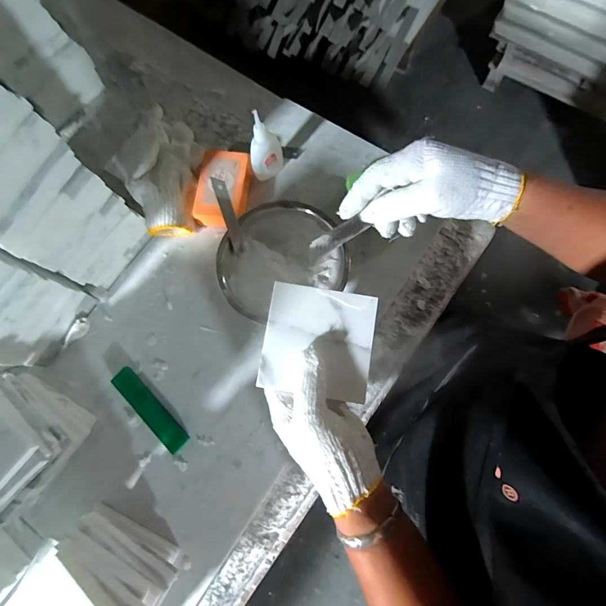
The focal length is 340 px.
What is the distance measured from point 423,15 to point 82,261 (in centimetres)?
152.2

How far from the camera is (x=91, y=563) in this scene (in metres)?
0.288

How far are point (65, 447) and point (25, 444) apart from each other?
5.7 cm

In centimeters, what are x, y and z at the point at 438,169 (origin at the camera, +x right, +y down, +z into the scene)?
(11.5, -11.3, 28.9)

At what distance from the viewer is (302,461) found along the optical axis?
294mm

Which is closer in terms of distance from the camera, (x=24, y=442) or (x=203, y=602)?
(x=24, y=442)

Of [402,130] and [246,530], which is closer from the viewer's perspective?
[246,530]

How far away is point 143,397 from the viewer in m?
0.392

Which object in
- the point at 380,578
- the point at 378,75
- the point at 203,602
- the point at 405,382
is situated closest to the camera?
the point at 380,578

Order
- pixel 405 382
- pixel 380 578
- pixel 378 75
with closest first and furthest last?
pixel 380 578 → pixel 405 382 → pixel 378 75

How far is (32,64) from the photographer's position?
1.406ft

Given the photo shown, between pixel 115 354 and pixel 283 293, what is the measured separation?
233mm

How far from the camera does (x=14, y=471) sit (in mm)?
284

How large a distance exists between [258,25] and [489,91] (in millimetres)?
989

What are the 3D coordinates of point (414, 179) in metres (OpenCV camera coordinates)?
(0.100, -0.111, 0.304)

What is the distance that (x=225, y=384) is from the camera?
0.397 meters

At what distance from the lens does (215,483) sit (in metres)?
0.373

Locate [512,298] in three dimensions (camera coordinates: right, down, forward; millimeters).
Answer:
(724, -15, 1179)

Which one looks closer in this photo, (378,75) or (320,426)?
(320,426)

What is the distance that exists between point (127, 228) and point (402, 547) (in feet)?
1.392

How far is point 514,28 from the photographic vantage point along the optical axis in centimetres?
120.3

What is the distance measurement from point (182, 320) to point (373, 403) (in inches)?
9.85

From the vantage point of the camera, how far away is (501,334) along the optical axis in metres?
0.466
